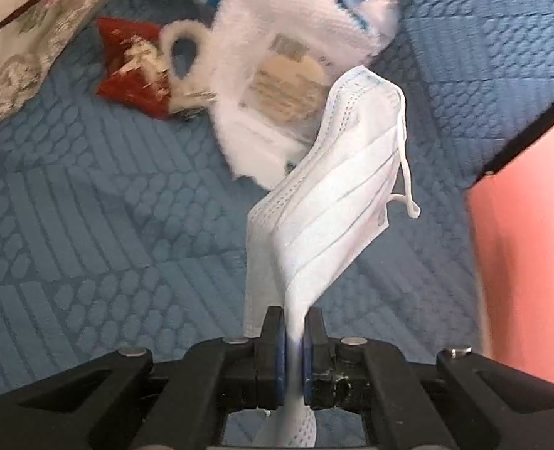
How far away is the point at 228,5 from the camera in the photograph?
0.987 ft

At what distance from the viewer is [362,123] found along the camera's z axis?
0.173 m

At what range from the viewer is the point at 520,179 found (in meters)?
0.369

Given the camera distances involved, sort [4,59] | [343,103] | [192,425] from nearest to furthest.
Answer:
[192,425]
[343,103]
[4,59]

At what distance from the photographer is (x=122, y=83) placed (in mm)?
268

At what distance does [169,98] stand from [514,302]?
29.5 centimetres

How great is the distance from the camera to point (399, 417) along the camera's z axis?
2.68 inches

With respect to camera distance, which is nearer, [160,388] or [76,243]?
[160,388]

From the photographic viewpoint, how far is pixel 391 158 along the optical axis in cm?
16.5

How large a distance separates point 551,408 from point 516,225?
1.077 feet

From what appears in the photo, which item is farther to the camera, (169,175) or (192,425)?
(169,175)

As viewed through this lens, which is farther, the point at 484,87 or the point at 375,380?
the point at 484,87

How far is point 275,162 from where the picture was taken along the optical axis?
0.314 meters

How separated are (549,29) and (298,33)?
0.205 m

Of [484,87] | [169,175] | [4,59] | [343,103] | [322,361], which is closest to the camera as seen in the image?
[322,361]

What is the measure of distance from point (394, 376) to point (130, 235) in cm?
18.7

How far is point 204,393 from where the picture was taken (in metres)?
0.077

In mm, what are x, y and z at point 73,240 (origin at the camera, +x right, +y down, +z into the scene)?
(-103, 8, 223)

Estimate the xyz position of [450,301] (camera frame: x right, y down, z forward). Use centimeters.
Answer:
(12.9, 5.8, 33.2)

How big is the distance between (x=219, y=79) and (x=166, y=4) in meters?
0.093

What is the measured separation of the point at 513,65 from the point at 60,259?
36.2 cm

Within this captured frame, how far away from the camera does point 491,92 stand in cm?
36.4

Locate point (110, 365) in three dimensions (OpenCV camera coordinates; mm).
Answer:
(-33, 28, 86)
